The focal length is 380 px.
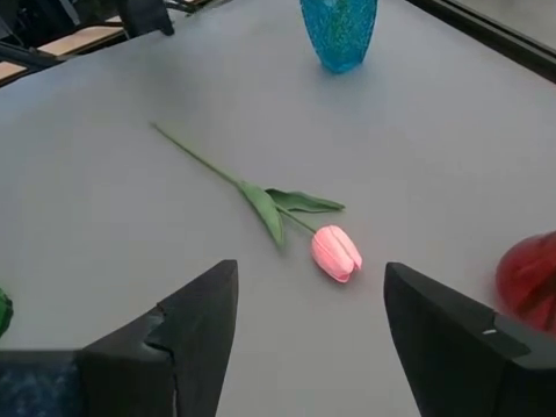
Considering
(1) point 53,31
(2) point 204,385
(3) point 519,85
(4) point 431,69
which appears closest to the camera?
(2) point 204,385

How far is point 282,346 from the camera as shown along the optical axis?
0.284 m

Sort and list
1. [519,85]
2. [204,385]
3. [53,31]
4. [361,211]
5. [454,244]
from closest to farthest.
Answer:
[204,385]
[454,244]
[361,211]
[519,85]
[53,31]

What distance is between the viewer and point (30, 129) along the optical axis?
526mm

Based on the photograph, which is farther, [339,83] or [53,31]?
[53,31]

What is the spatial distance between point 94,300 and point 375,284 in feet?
0.819

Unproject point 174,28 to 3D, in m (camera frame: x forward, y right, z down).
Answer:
(0.631, -0.174, -0.303)

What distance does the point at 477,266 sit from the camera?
29.3 centimetres

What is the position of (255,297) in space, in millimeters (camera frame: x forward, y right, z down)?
(313, -19, 75)

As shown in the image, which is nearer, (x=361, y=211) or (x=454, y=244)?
(x=454, y=244)

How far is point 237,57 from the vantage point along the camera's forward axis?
53.9 centimetres

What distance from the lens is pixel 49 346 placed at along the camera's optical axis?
0.321m

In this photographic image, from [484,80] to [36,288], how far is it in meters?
0.518

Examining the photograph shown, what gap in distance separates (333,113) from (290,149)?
71 millimetres

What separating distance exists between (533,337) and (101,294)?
0.352 metres

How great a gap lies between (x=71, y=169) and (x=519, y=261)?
473mm

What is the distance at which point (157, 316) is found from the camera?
6.9cm

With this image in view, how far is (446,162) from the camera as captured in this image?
360 mm

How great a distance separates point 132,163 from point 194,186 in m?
0.096

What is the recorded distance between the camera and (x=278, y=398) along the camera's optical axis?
262 millimetres

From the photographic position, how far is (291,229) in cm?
34.7

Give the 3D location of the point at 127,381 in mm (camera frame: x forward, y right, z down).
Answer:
(43, -18, 20)
